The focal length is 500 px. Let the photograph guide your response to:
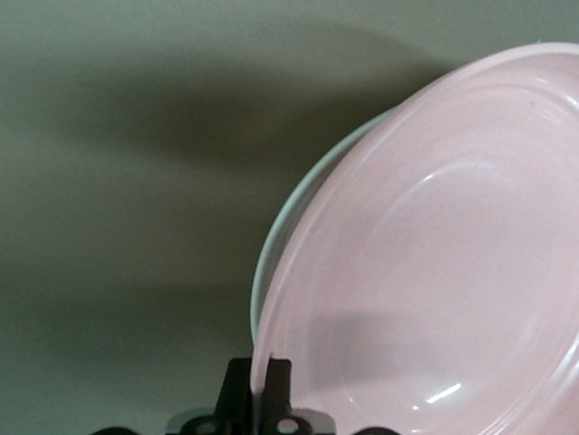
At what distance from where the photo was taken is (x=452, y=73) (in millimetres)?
145

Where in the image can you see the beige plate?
(313, 186)

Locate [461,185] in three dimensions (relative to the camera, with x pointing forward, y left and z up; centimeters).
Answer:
(17.4, -6.0, 1.1)

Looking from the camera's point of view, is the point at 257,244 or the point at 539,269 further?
the point at 257,244

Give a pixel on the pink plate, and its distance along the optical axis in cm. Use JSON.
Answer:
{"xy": [480, 272], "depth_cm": 19.1}

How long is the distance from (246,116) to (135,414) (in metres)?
0.162

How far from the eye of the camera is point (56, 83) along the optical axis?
188mm

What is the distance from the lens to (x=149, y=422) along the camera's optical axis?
262 mm

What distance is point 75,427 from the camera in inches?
9.91

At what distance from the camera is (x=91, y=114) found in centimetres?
19.7

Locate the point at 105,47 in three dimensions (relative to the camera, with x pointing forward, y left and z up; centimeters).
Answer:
(18.7, 7.0, 6.4)

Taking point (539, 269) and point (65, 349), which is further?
point (65, 349)

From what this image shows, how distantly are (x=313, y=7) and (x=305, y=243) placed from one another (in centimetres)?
9.5

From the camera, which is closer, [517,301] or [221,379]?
[517,301]

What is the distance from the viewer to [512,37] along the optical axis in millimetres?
212

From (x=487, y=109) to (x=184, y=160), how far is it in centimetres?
11.9

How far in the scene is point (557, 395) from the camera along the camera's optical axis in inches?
8.26

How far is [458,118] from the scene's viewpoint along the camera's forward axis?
15.8 cm

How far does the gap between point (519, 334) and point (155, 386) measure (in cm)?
17.0
